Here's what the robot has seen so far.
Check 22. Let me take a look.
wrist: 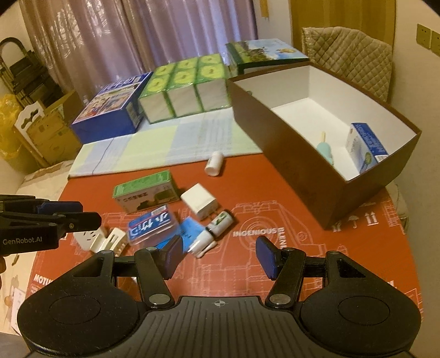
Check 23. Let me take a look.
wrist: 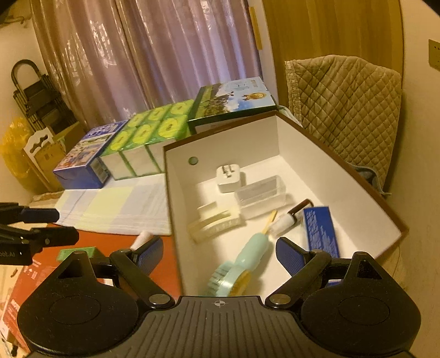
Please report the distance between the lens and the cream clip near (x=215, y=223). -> 33.8 cm.
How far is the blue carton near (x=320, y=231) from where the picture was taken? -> 23.5 cm.
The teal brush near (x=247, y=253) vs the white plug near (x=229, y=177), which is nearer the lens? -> The teal brush.
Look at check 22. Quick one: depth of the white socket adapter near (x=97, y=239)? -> 30.2 cm.
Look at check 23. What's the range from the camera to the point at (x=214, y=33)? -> 103.1 cm.
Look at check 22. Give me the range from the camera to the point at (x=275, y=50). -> 47.1 cm.
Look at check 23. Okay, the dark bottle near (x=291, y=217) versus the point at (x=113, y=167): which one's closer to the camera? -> The dark bottle near (x=291, y=217).
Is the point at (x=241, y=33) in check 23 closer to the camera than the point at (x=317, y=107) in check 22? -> No.
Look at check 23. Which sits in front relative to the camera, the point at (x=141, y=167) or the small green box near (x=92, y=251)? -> The small green box near (x=92, y=251).
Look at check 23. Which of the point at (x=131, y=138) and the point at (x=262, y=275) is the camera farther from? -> The point at (x=131, y=138).
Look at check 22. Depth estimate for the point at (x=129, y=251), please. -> 32.2 cm.
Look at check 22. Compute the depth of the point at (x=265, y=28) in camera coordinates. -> 85.7 cm.
